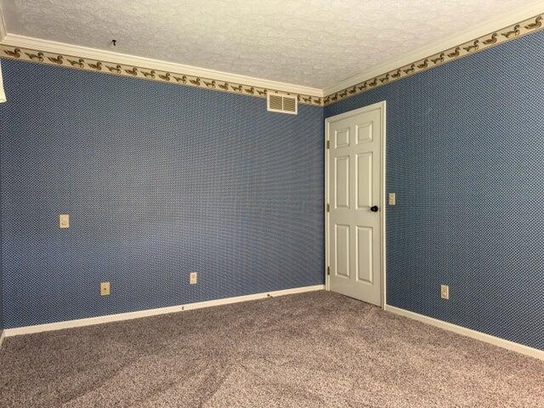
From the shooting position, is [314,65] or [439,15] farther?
[314,65]

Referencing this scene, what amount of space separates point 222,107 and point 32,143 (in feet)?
5.86

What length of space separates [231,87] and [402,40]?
179 centimetres

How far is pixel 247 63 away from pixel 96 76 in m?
1.39

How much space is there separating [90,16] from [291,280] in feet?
10.6

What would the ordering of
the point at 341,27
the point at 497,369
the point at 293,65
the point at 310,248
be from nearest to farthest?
the point at 497,369
the point at 341,27
the point at 293,65
the point at 310,248

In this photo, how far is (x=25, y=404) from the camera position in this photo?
1.98 m

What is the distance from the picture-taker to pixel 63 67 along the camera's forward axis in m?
3.24

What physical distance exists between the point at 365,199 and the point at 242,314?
1733 mm

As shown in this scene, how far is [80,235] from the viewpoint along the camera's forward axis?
3295 millimetres

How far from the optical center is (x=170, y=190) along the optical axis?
145 inches

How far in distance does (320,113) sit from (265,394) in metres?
3.43

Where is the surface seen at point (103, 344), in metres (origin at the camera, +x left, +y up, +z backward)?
(1.27, -1.06, -2.81)

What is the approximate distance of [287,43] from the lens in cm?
318

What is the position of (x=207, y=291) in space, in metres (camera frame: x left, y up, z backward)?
(0.67, -0.90, -3.88)

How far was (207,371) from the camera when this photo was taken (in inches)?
93.1

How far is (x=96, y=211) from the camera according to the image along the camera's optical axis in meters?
3.36

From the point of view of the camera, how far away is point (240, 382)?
221cm

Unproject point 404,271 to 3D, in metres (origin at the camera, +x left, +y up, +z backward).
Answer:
(-1.25, -0.64, -3.54)

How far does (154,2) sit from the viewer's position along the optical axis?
2.51 metres

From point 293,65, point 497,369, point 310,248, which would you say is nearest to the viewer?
point 497,369

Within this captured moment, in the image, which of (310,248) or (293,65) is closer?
(293,65)
